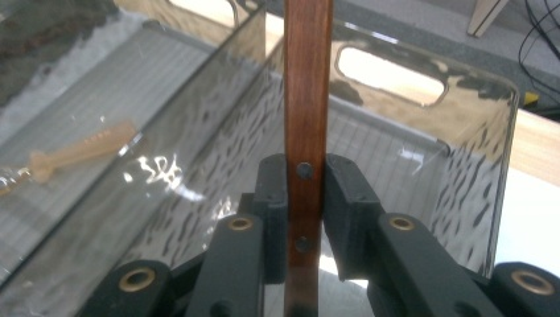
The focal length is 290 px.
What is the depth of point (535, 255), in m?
0.21
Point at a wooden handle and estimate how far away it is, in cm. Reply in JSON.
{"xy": [308, 23], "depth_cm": 7.7}
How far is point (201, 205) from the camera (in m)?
0.21
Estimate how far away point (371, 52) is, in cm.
21.4
